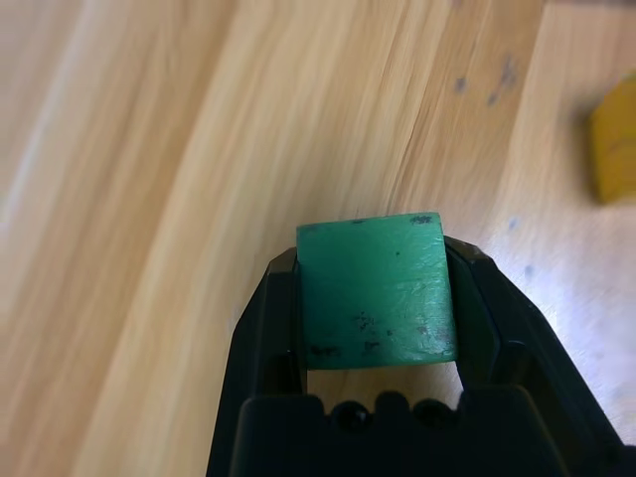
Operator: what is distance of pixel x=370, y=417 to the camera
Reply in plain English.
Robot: Estimated at 6.3 centimetres.
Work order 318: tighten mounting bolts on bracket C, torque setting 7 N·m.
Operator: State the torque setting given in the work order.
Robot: The torque setting is 7 N·m.
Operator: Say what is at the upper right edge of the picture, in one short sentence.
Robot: It is a yellow, block-like object that is partly cut off by the edge.
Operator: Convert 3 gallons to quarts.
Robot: 12 quarts
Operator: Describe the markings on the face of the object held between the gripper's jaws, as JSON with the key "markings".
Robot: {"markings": "small dark scuffs and chips"}
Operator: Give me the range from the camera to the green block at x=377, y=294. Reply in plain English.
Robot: About 10.6 centimetres from the camera.
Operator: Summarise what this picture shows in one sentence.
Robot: A black gripper holds a scuffed green block above a wooden surface, with part of a yellow object at the right edge.
